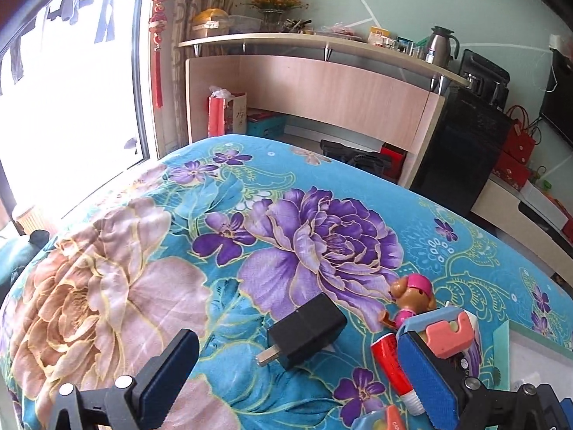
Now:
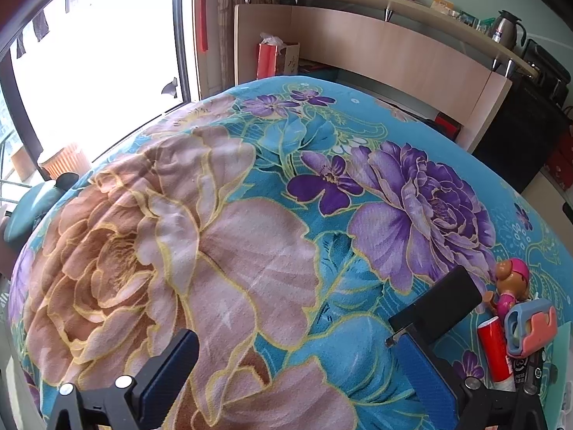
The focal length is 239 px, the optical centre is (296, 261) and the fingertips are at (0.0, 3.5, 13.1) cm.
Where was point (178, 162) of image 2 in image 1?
[116, 231]
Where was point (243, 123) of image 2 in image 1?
[167, 192]
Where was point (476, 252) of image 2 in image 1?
[375, 276]
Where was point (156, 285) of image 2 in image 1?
[101, 324]
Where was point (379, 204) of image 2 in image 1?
[268, 250]
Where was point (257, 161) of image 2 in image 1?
[172, 227]
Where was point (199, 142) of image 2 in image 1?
[132, 213]
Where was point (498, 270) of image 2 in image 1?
[393, 289]
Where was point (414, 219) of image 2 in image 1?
[302, 257]
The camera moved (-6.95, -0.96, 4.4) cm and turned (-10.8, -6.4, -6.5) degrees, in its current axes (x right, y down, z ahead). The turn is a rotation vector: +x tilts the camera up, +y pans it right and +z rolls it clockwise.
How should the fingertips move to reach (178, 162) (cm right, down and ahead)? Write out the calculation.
In image 1: (116, 231)
Lens distortion: too large to triangulate
Depth ≈ 18.4 cm
Right of the camera ≈ -10.7 cm
Down from the camera ≈ -8.9 cm
Offset = (right, down, depth) - fingertips = (-10.7, -8.9, 18.4) - (0.0, 3.5, 13.1) = (-10.7, -12.4, 5.3) cm
Between the fingers? no
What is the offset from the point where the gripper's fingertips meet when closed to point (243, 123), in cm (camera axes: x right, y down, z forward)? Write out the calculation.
In image 1: (167, 192)
Lens distortion: too large to triangulate
Depth ≈ 22.5 cm
Right of the camera ≈ -5.8 cm
Down from the camera ≈ -15.1 cm
Offset = (right, down, depth) - fingertips = (-5.8, -15.1, 22.5) - (0.0, 3.5, 13.1) = (-5.8, -18.6, 9.4) cm
Between the fingers? no
